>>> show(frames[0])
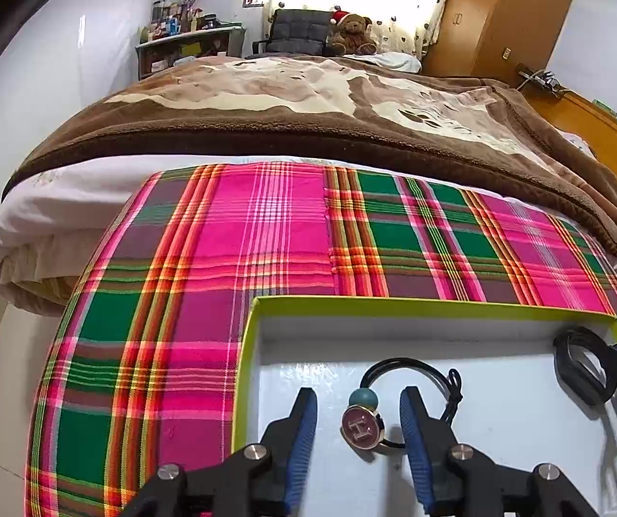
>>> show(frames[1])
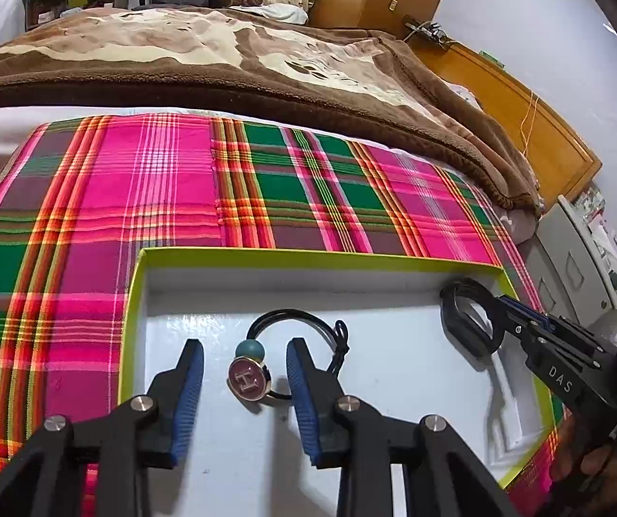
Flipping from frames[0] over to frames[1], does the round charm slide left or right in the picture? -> Left.
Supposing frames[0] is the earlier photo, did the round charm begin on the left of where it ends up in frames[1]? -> No.
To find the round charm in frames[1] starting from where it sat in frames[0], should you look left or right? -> Left.
